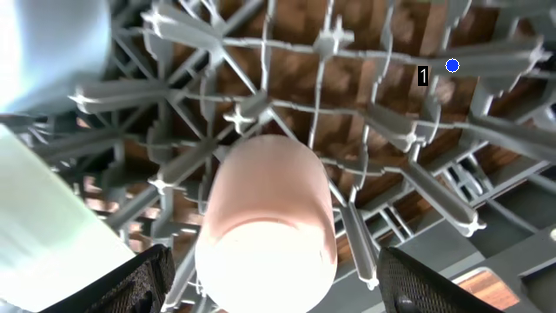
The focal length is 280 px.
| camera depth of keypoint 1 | 0.160 m. |
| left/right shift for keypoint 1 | 0.100 m right. |
